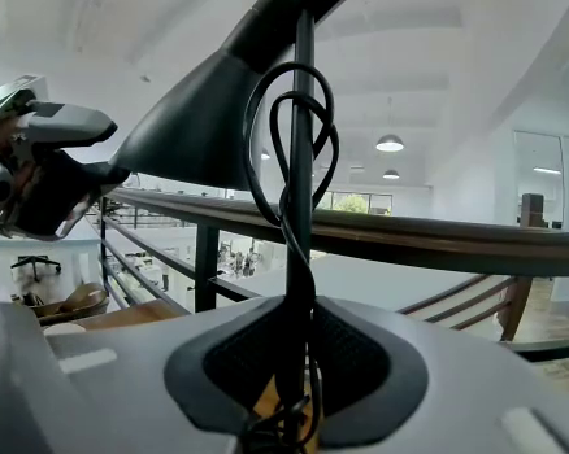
**Question:** Tell me: the spot at pixel (x=182, y=49) or the spot at pixel (x=392, y=49), which is nearer the camera?
**Answer:** The spot at pixel (x=392, y=49)

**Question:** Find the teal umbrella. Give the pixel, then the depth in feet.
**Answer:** This photo doesn't show any teal umbrella.

**Question:** Determine the additional camera distance of the spot at pixel (x=457, y=143) over the spot at pixel (x=208, y=274).
**Answer:** 5.7 feet

**Question:** Give a pixel on a thin stem, and its distance along the optical axis in feet.
**Answer:** (x=303, y=199), 0.4 feet

